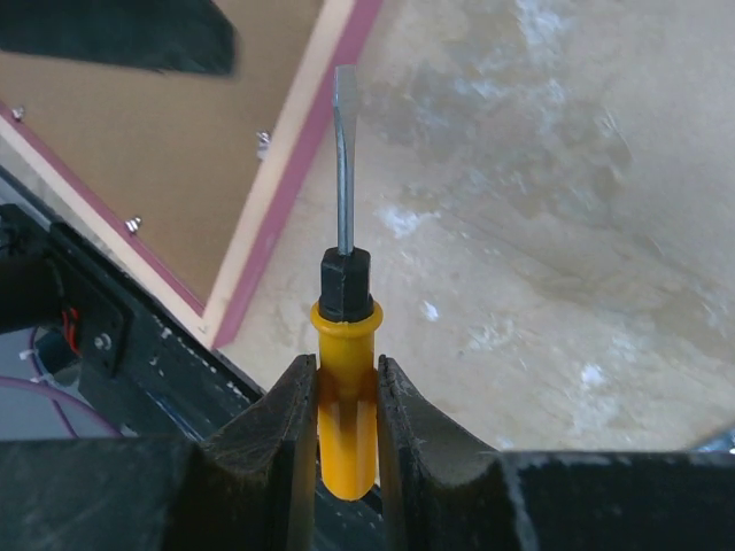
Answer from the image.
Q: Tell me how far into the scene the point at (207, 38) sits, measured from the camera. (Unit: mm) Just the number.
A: 128
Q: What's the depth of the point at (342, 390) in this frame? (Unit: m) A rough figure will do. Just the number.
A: 0.13
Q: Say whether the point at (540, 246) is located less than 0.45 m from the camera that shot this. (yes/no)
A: yes
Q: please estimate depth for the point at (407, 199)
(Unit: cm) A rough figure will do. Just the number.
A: 24
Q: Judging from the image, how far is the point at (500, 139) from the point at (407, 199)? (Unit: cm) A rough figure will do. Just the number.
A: 5
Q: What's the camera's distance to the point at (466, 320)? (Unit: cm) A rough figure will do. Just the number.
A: 24
